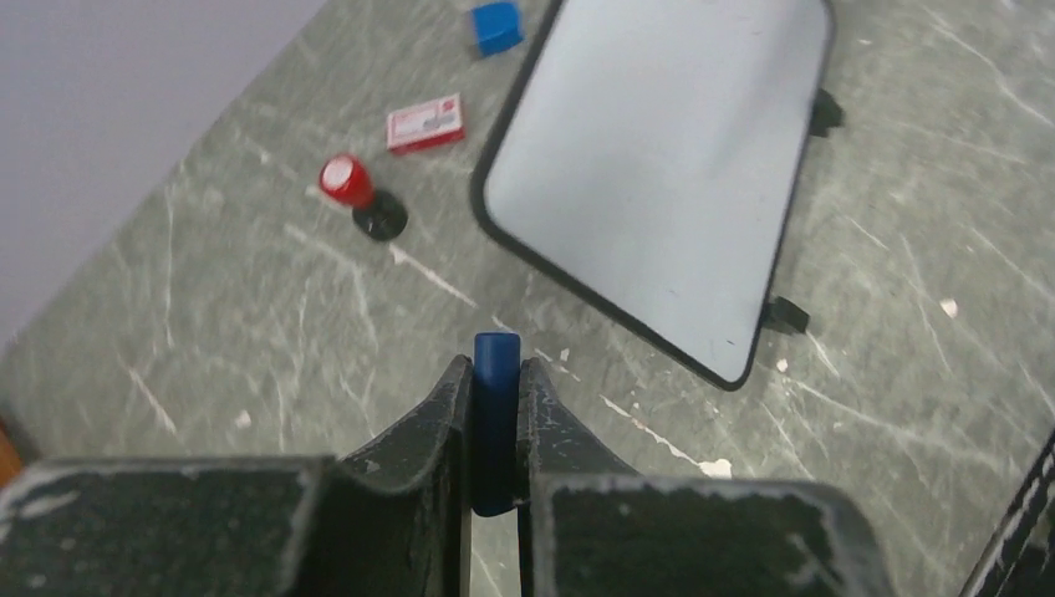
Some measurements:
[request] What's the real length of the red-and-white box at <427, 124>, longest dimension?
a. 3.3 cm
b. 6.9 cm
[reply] b.
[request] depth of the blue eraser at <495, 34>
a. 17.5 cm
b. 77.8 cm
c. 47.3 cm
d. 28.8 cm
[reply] c.
